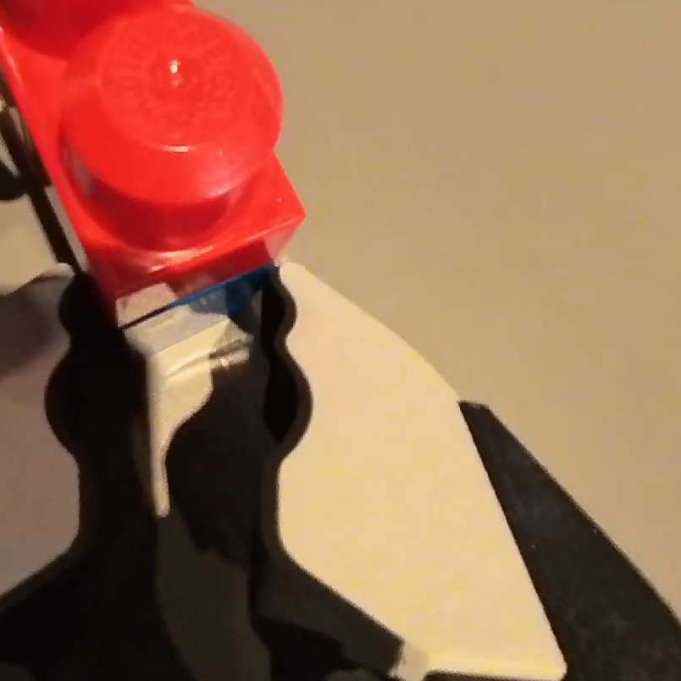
> how far is the surface at (102, 37) from the surface at (8, 54) in real life
0.9 inches
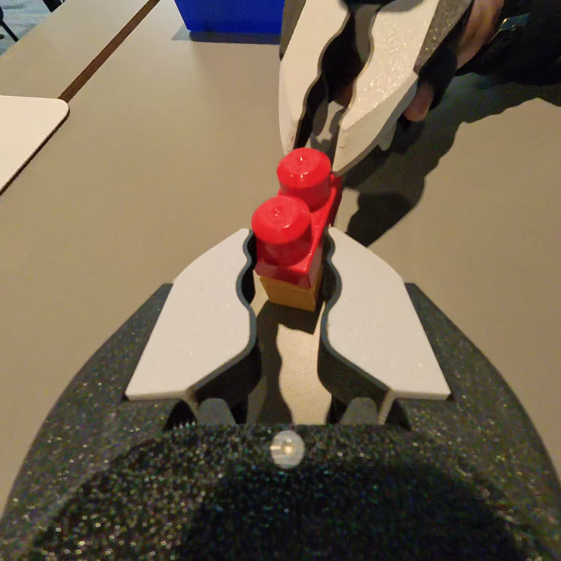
> how far is the surface at (23, 117) from the surface at (336, 189) in real life
14.9 inches
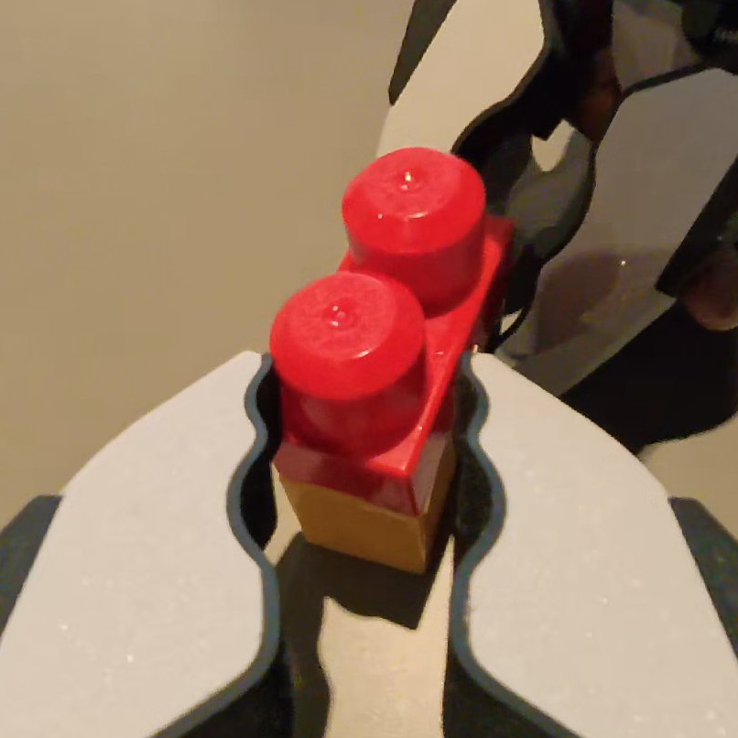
> how far is the surface at (576, 660) from the surface at (287, 231) in real life
7.5 inches
